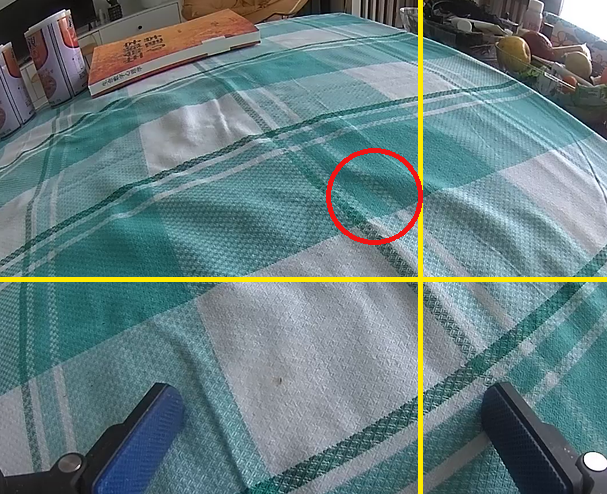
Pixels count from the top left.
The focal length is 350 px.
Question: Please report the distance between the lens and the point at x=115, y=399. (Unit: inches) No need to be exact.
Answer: ~4 in

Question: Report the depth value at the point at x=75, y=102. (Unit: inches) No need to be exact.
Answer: ~13 in

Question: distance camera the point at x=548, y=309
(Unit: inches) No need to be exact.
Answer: ~5 in

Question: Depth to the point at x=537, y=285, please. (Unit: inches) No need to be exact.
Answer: ~5 in

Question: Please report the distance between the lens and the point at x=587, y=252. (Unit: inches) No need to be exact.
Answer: ~5 in

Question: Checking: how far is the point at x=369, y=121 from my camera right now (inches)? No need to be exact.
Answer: ~9 in

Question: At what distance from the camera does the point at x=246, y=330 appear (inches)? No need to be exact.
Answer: ~5 in

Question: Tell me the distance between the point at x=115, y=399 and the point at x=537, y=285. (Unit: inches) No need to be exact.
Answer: ~7 in

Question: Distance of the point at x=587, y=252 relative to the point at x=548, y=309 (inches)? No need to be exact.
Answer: ~2 in

